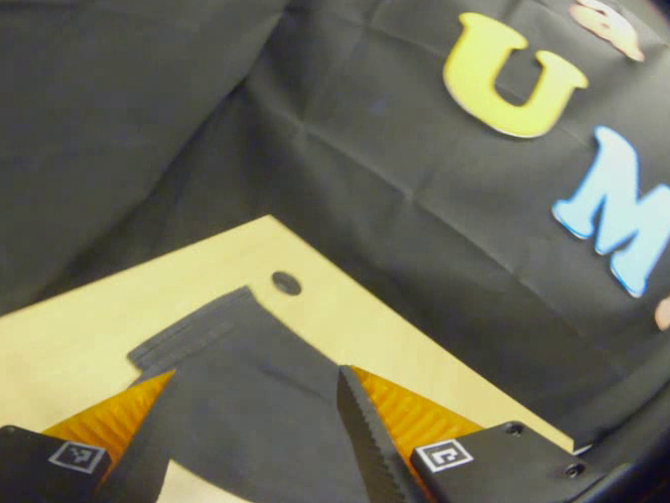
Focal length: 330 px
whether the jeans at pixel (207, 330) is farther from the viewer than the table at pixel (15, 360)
yes
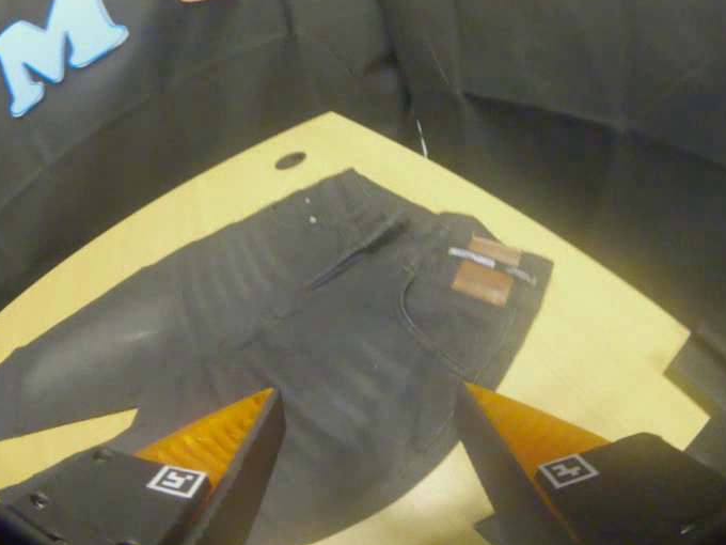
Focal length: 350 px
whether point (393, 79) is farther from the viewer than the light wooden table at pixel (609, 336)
yes
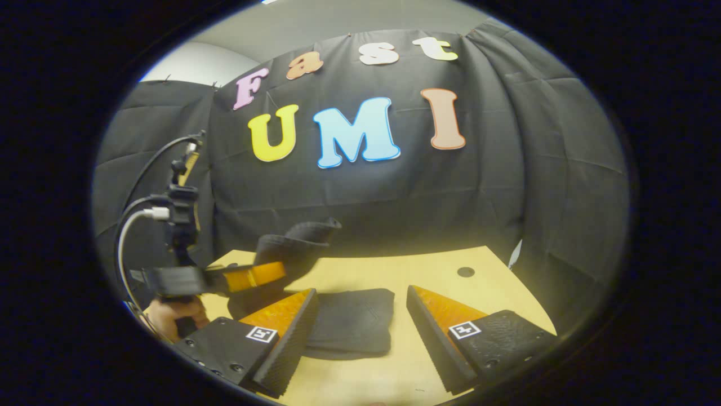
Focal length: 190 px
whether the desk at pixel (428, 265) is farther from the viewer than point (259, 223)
no
